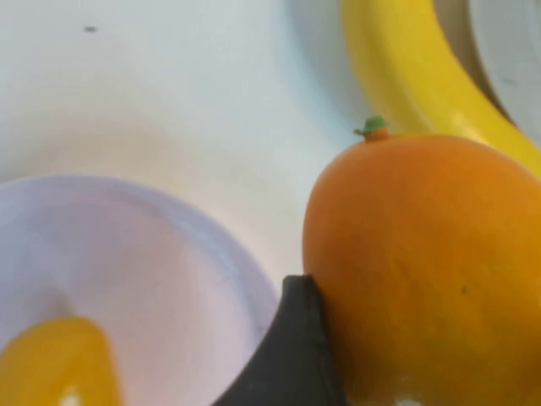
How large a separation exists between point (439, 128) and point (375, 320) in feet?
0.406

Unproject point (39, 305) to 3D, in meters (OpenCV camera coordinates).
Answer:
(-0.104, 0.044, 0.236)

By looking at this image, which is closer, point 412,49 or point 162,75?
point 412,49

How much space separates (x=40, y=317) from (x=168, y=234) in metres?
0.070

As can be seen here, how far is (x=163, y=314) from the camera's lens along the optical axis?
0.239m

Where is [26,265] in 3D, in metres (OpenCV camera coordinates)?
(-0.109, 0.025, 0.233)

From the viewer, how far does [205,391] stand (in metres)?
0.245

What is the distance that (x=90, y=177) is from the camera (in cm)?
22.4

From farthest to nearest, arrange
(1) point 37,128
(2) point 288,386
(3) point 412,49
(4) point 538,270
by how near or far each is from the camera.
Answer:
(1) point 37,128 → (3) point 412,49 → (4) point 538,270 → (2) point 288,386

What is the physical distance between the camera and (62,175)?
0.732ft

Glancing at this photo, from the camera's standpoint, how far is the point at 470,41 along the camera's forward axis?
0.765ft

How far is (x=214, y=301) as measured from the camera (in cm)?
23.9

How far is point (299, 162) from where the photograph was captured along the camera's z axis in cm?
23.6

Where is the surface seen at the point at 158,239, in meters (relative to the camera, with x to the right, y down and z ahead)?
(-0.050, 0.014, 0.235)

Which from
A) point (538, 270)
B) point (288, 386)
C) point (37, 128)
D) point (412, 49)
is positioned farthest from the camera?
point (37, 128)

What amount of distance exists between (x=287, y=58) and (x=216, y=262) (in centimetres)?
9.8

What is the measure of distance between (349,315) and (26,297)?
185 mm

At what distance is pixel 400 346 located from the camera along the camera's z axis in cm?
9.7

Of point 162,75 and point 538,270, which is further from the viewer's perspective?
point 162,75

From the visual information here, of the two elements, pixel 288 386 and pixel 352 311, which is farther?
pixel 352 311

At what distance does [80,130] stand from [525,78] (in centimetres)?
20.0

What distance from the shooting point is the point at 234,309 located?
240mm

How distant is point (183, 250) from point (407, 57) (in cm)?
12.7
